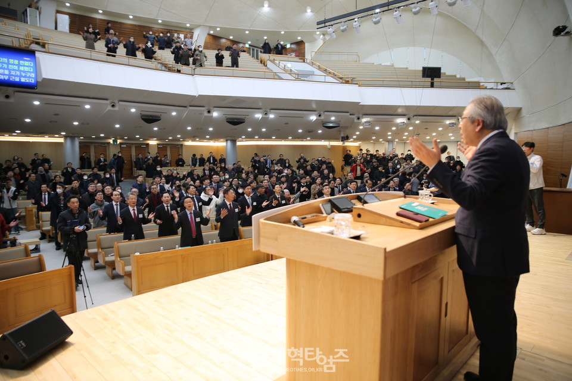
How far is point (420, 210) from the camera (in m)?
1.809
